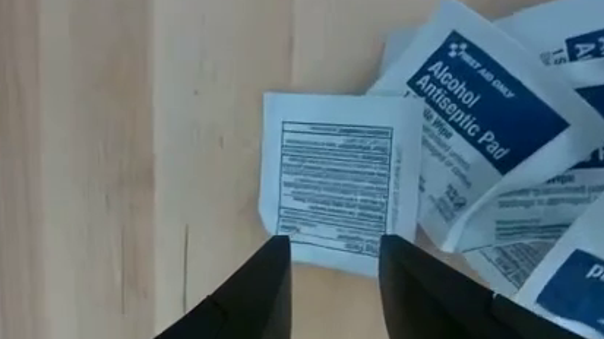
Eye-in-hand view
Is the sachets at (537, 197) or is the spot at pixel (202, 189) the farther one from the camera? spot at pixel (202, 189)
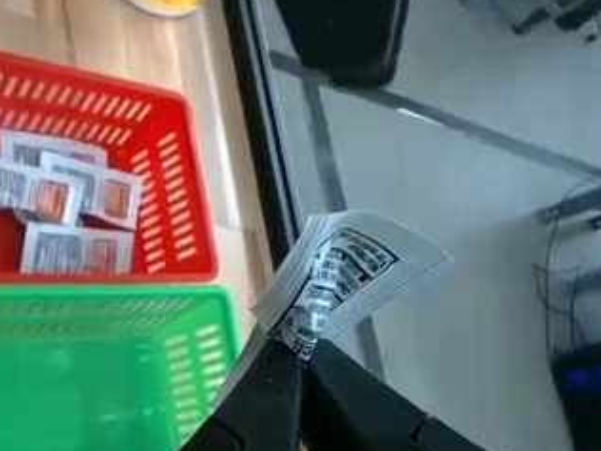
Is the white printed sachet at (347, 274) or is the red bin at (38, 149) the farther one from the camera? red bin
